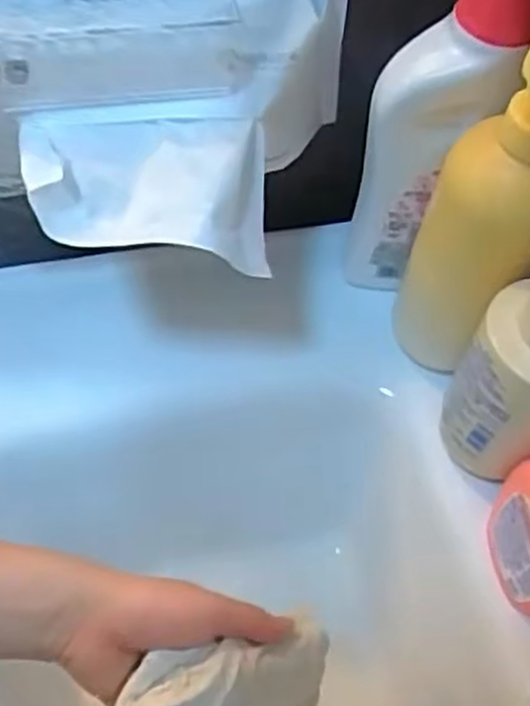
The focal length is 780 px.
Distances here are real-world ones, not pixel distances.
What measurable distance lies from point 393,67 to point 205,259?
0.678 feet

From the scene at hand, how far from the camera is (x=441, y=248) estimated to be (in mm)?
480

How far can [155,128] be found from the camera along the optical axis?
448 millimetres

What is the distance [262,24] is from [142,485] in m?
0.319

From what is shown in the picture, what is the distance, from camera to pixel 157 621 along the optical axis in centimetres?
39.8

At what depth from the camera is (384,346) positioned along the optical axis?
0.569 meters

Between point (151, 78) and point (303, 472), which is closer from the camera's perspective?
point (151, 78)

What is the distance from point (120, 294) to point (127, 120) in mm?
171

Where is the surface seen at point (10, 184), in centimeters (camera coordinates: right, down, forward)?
(-15.6, -10.3, 48.3)

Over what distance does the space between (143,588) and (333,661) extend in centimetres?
24.1

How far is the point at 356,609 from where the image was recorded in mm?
587

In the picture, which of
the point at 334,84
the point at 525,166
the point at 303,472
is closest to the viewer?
the point at 525,166

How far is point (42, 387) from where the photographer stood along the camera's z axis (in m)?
0.544

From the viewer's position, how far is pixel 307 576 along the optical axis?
594 mm

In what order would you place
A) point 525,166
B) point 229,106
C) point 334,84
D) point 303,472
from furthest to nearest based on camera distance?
point 303,472 → point 334,84 → point 229,106 → point 525,166

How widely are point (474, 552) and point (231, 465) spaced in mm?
188

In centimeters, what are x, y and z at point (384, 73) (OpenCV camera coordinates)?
(7.0, -16.4, 46.5)

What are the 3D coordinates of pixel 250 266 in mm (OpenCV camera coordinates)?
(-8, -49, 445)

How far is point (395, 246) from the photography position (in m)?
0.548

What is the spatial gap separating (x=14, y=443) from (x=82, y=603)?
0.184m

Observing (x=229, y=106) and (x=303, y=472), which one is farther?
(x=303, y=472)

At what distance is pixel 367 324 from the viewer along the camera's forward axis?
58.3 cm
